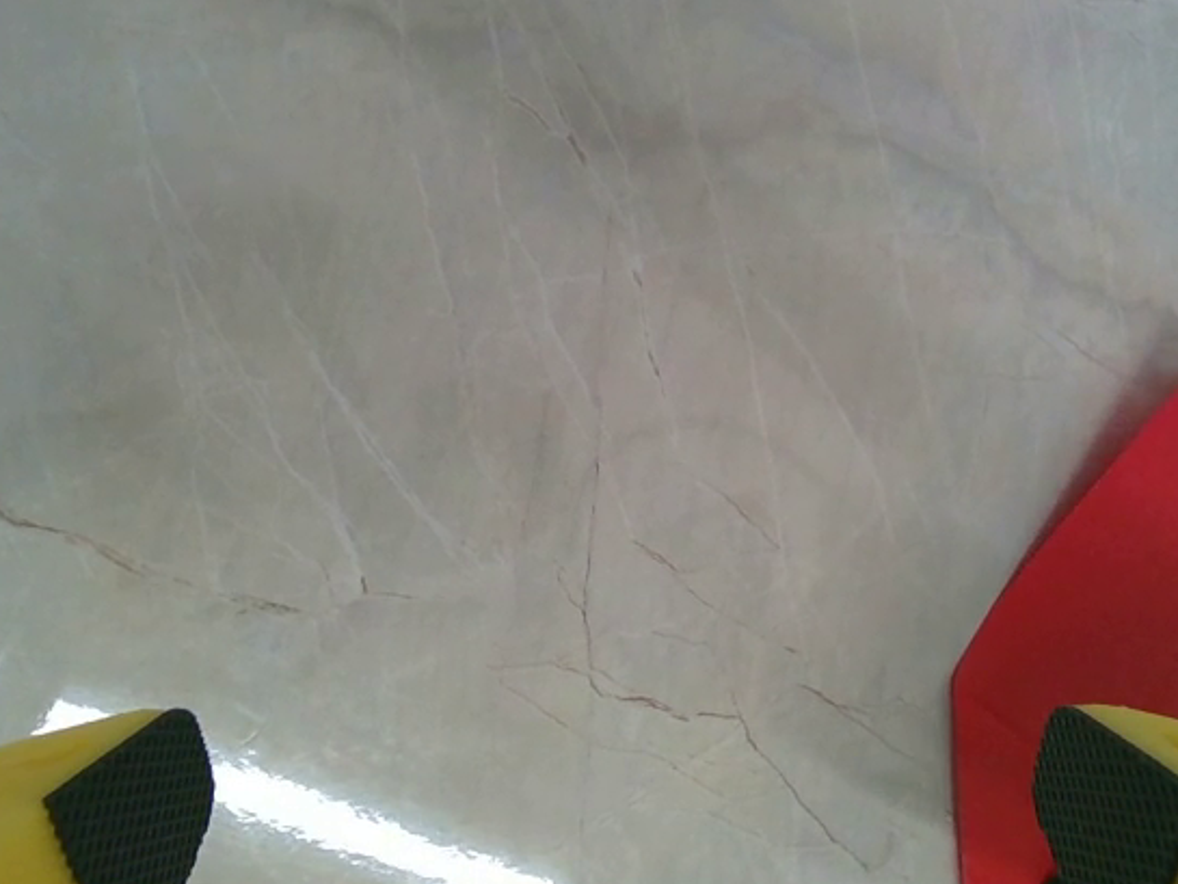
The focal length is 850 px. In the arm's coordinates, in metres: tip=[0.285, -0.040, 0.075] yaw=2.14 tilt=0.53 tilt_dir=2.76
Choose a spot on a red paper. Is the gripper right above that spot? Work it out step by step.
Red paper: at (1166, 599)
Where the gripper would land: (468, 588)
Error right in the picture ≈ 0.186 m
Error up in the picture ≈ -0.032 m
Picture right, in the arm's axes = (cos(yaw), sin(yaw)) = (cos(2.14), sin(2.14)) = (-0.539, 0.842)
Picture up, in the arm's axes = (-sin(yaw), cos(yaw)) = (-0.842, -0.539)
Move = error right × picture right + error up × picture up = 0.186 × (-0.539, 0.842) + (-0.032) × (-0.842, -0.539) = (-0.073, 0.174) m
New position = tip + move = (0.285, -0.040) + (-0.073, 0.174) = (0.212, 0.134) m
Distance to move = √((-0.073)² + 0.174²) = 0.189 m
Lined up (within 0.02 m)? 0.189 ≥ 0.02, so no
